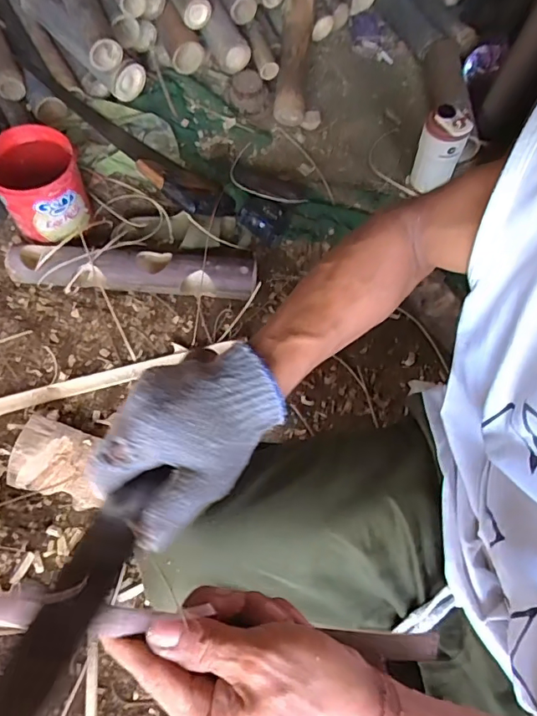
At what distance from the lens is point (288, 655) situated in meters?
0.24

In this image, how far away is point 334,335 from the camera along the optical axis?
1.306 feet

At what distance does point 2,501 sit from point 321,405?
50.4cm

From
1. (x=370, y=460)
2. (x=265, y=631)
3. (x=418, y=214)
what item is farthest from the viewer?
(x=370, y=460)

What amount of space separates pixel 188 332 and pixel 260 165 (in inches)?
15.43

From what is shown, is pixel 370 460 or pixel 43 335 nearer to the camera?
pixel 370 460

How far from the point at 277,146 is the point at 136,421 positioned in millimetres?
841

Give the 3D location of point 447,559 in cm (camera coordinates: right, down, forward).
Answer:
(16.0, 17.9, 44.3)

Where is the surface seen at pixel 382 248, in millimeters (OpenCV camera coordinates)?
(93, -89, 406)

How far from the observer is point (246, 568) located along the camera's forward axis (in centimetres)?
40.2

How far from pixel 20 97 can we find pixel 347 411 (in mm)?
835

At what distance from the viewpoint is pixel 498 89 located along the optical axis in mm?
960

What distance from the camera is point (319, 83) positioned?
1068 millimetres

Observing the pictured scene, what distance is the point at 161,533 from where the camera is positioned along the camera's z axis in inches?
11.39

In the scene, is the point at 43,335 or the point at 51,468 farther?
the point at 43,335

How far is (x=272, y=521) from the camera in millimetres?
411

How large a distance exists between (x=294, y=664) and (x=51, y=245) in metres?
0.82

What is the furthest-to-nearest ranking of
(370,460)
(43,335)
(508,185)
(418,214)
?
1. (43,335)
2. (370,460)
3. (418,214)
4. (508,185)

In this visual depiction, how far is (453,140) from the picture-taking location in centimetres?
84.4

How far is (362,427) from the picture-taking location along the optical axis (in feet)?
2.65

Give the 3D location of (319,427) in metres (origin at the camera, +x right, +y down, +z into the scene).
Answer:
(0.084, 0.112, 0.807)

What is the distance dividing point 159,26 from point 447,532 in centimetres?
102.9
